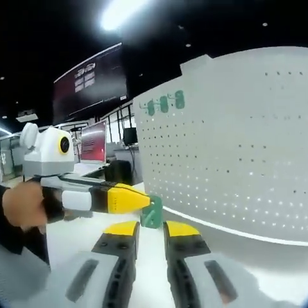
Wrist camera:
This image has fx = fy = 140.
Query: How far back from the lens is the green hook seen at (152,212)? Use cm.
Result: 14.4 cm
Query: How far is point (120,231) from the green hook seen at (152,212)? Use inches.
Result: 2.7 in
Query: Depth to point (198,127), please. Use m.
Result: 0.281 m
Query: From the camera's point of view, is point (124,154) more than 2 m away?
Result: yep
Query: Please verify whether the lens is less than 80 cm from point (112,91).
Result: yep
